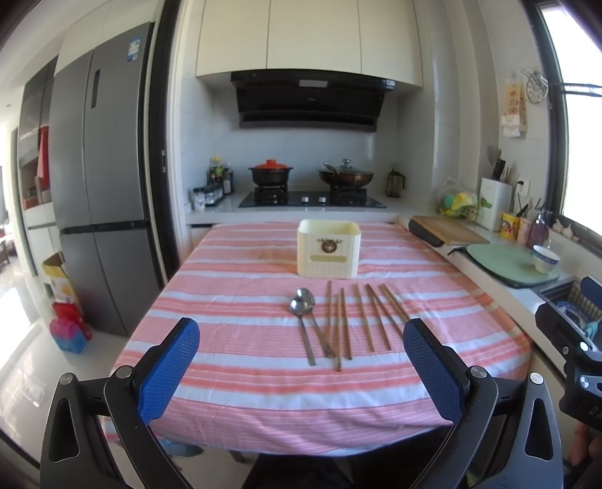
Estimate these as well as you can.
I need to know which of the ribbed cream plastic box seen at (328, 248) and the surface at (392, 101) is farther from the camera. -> the surface at (392, 101)
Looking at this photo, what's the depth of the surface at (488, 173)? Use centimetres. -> 95.1 centimetres
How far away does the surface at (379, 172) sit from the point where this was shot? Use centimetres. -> 158.6 centimetres
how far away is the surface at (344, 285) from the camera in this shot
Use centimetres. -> 59.9 centimetres
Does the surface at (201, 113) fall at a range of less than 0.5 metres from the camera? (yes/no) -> no
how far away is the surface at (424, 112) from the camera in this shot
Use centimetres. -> 110.5 centimetres
